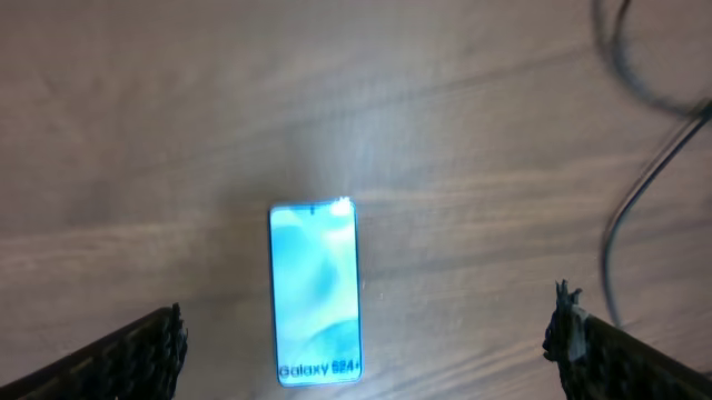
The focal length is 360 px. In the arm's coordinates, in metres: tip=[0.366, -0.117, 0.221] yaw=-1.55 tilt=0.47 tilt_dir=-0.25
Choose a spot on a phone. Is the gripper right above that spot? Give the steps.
Phone: at (313, 228)
Where the gripper would land: (321, 239)
Error right in the picture ≈ -0.008 m
Error up in the picture ≈ 0.010 m
Picture right, in the arm's axes = (cos(yaw), sin(yaw)) = (cos(-1.55), sin(-1.55)) = (0.021, -1.000)
Picture up, in the arm's axes = (-sin(yaw), cos(yaw)) = (1.000, 0.021)
Move = error right · picture right + error up · picture up = -0.008 · (0.021, -1.000) + 0.010 · (1.000, 0.021) = (0.010, 0.008) m
New position = tip + move = (0.366, -0.117) + (0.010, 0.008) = (0.376, -0.109) m
Length of the move = √(0.010² + 0.008²) = 0.013 m
Lined up (within 0.02 m)? 0.013 < 0.02, so yes
